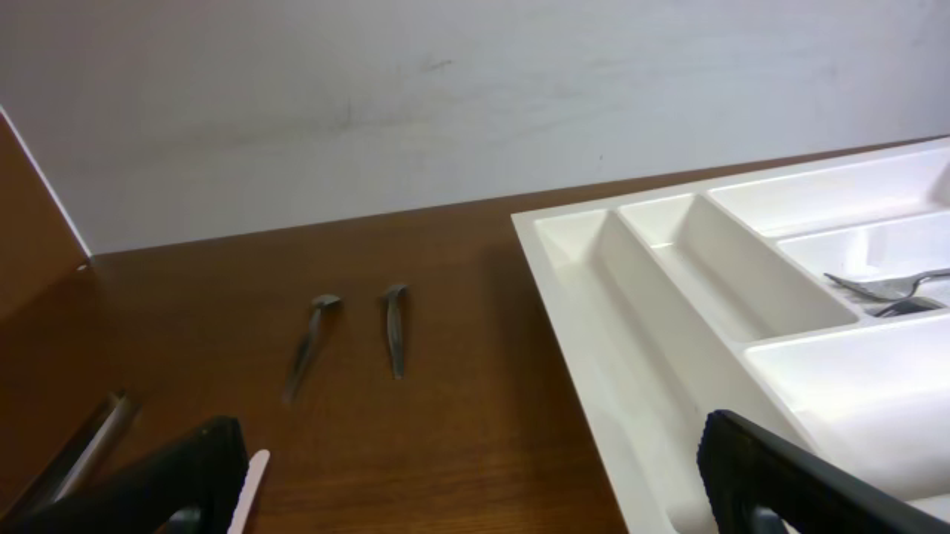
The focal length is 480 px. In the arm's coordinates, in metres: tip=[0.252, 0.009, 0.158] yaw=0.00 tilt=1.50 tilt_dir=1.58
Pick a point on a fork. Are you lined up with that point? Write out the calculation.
Fork: at (892, 289)
Going straight down, the gripper lands: below the picture
Gap right in the picture ≈ 0.292 m
Gap up in the picture ≈ 0.236 m
Picture right, in the arm's axes = (cos(yaw), sin(yaw)) = (cos(0.00), sin(0.00)) = (1.000, 0.000)
Picture up, in the arm's axes = (-sin(yaw), cos(yaw)) = (0.000, 1.000)
Move = gap right · picture right + gap up · picture up = 0.292 · (1.000, 0.000) + 0.236 · (0.000, 1.000) = (0.292, 0.236) m
New position = tip + move = (0.252, 0.009) + (0.292, 0.236) = (0.544, 0.245) m
Distance to move = √(0.292² + 0.236²) = 0.375 m
Lined up (within 0.02 m)? 0.375 ≥ 0.02, so no
